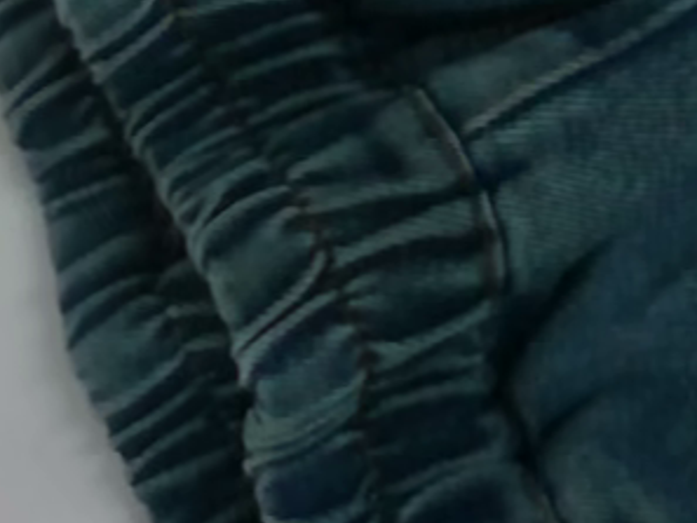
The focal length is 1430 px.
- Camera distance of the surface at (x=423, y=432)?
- 23.7 centimetres
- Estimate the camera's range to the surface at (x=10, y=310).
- 24.2 centimetres
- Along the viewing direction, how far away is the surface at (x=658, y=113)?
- 24.6 centimetres
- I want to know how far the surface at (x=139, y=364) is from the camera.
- 23.9 centimetres
